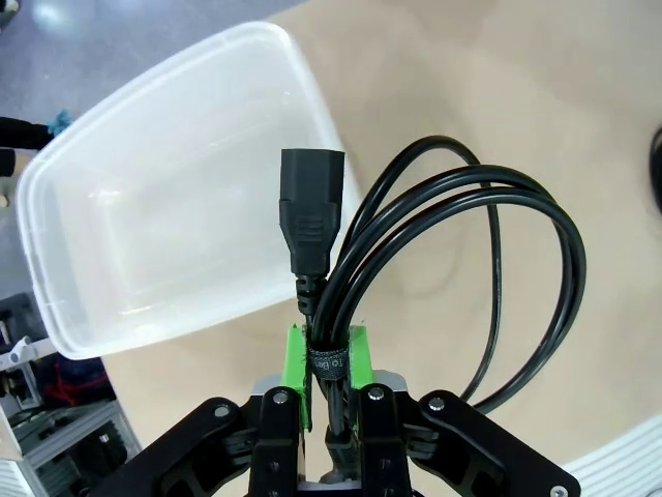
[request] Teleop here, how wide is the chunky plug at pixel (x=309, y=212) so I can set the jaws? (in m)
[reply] Close to 0.018 m.
